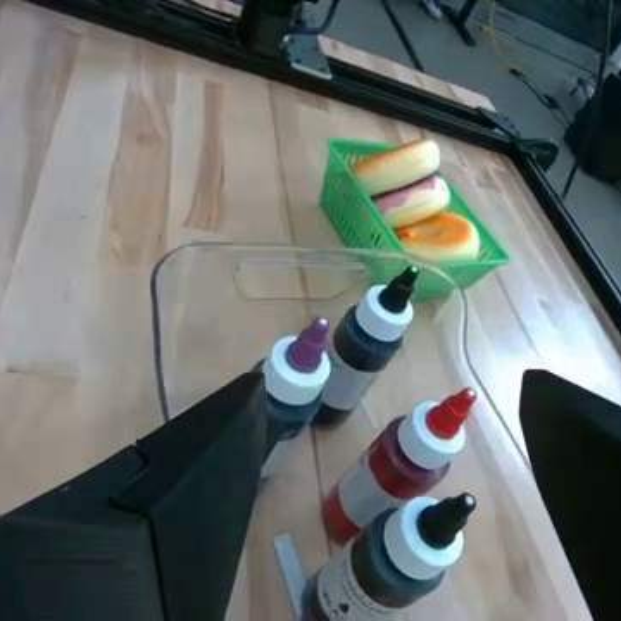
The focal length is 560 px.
Where would the cap near (x=447, y=416) land, top or bottom, once the image is given a quarter-turn counterclockwise?
A. bottom
B. top
B
Which way would a fan aimed from the cap near (x=447, y=416) at the purple-capped bottle near (x=297, y=363) push the air, left or right as seen by the camera?
A. left
B. right
A
Of the red bottle near (x=401, y=466) or the purple-capped bottle near (x=297, y=363), which would a right-moving sweep hit last?
A. the purple-capped bottle
B. the red bottle
B
If you index the photo as a matrix with rows counted from the top, does the purple-capped bottle near (x=297, y=363) sit in an earlier row than the red bottle near (x=401, y=466)?
A. yes
B. no
A
